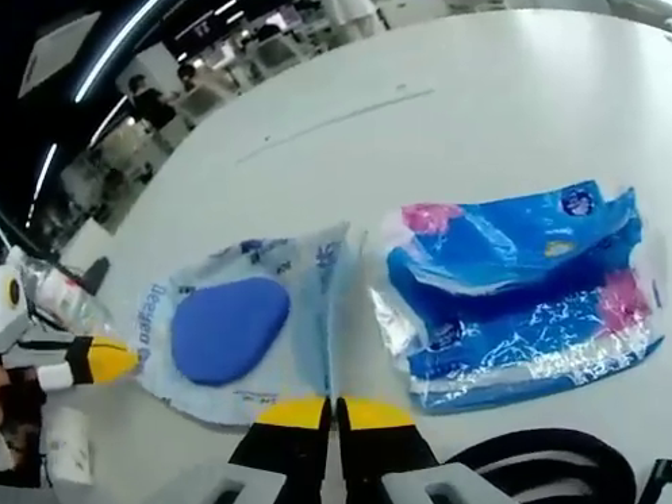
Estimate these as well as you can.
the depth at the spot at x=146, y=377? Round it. Looks like 0.17 m.
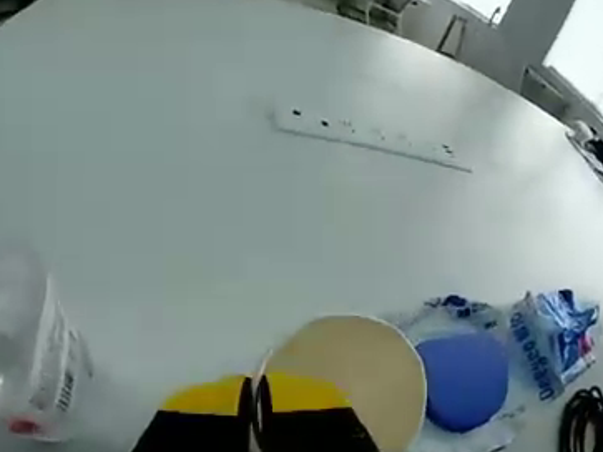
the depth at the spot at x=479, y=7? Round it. Looks like 2.68 m.
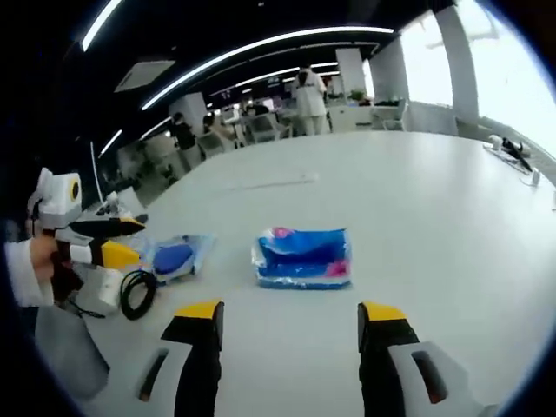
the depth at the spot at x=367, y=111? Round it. Looks like 2.58 m.
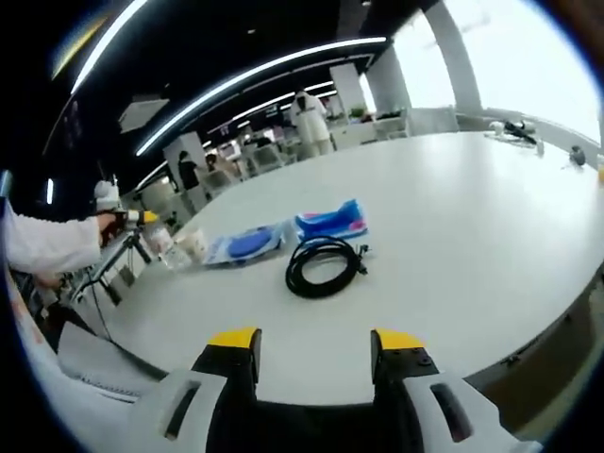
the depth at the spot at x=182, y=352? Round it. Looks like 0.22 m.
